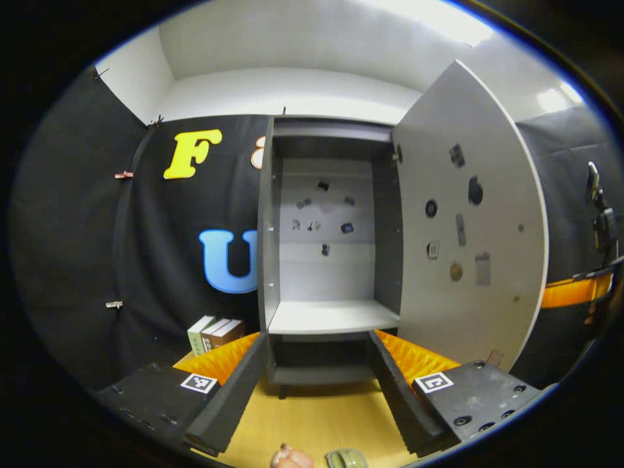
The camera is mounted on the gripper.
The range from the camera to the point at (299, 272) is 745 millimetres.
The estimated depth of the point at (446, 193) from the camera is 321 millimetres.
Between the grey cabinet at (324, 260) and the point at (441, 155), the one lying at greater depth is the grey cabinet at (324, 260).
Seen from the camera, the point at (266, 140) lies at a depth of 488 millimetres.
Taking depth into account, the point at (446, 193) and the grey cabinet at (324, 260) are 514 millimetres apart.
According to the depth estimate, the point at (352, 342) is 645 millimetres from the camera.
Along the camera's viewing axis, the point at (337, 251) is 755 millimetres out.
